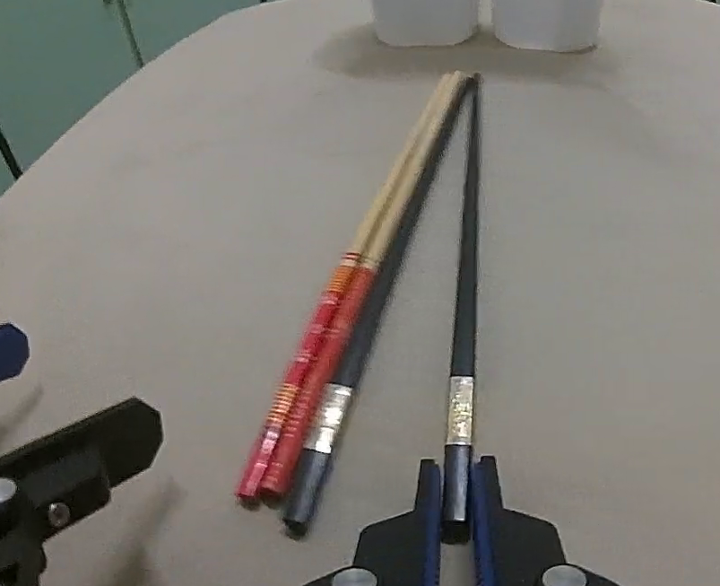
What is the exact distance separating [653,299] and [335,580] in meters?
0.126

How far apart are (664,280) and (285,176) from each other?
6.21 inches

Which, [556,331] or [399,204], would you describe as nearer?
[556,331]

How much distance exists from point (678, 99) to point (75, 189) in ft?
1.073

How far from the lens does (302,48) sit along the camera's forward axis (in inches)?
13.96

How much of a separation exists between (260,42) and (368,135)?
0.203m

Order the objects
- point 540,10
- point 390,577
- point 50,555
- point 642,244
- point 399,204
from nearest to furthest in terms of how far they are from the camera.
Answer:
point 390,577
point 50,555
point 642,244
point 399,204
point 540,10

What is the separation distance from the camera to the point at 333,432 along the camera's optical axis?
13.7 cm

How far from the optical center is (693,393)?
0.124m

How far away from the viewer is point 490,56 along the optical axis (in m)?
0.295

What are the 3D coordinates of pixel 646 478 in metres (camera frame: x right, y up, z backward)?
(0.066, -0.044, -0.112)

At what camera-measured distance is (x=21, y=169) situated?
124.9 cm

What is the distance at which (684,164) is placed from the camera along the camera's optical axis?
0.195 m

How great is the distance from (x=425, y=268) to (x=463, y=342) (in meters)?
0.036

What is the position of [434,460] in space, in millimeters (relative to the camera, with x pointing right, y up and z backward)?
(16, -37, -116)

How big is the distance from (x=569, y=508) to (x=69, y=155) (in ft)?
1.150

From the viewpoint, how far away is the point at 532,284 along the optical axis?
0.163 metres

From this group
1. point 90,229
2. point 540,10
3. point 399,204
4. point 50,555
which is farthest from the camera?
point 540,10

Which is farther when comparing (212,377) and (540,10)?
(540,10)

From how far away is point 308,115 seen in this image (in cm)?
27.4

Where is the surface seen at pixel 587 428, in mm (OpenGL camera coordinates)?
(56, -33, -125)

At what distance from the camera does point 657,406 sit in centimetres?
12.4
